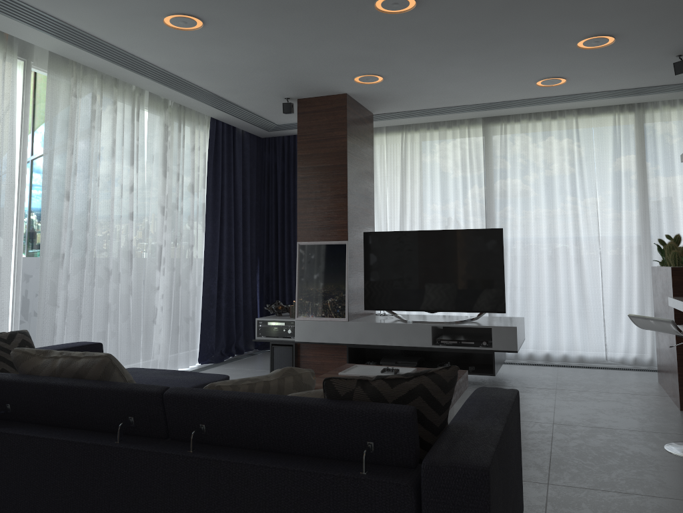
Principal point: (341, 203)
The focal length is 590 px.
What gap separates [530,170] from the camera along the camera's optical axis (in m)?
6.19

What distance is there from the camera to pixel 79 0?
3463mm

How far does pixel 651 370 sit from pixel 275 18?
182 inches

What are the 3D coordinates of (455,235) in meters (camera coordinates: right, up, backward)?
(0.98, -0.27, -5.05)

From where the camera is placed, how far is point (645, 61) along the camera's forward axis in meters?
4.58

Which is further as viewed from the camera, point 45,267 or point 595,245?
point 595,245

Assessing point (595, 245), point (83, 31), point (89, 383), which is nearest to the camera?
point (89, 383)

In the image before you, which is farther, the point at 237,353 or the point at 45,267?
the point at 237,353

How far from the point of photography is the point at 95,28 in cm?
387

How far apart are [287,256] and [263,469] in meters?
5.34

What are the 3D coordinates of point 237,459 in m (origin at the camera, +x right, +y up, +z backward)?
(-0.30, -0.74, -1.70)

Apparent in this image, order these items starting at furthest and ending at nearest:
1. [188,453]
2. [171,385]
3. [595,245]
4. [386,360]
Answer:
[595,245] > [386,360] > [171,385] > [188,453]

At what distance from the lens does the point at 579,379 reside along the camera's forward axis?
5.06 m

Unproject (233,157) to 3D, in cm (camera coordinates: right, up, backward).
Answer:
(-123, 52, -669)

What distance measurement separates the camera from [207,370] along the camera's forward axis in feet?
18.5

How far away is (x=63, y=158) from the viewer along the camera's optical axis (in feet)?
14.4

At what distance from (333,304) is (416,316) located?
0.90 meters

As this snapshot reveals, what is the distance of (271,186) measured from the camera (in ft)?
23.5

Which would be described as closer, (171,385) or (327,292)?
(171,385)

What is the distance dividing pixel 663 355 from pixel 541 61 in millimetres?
2480

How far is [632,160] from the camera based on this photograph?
5864 mm

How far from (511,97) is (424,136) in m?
1.27

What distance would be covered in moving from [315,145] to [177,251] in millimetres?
1682
